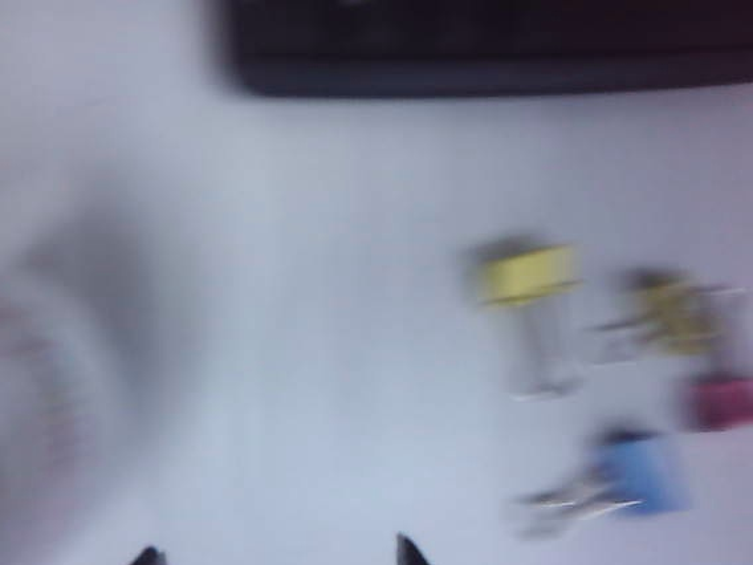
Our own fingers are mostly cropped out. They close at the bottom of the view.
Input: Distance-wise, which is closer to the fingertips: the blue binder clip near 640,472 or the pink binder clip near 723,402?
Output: The blue binder clip
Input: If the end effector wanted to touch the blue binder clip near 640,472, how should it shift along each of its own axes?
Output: Right 10.8 cm, down 6.2 cm and forward 8.7 cm
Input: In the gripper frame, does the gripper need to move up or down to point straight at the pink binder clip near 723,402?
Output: Down
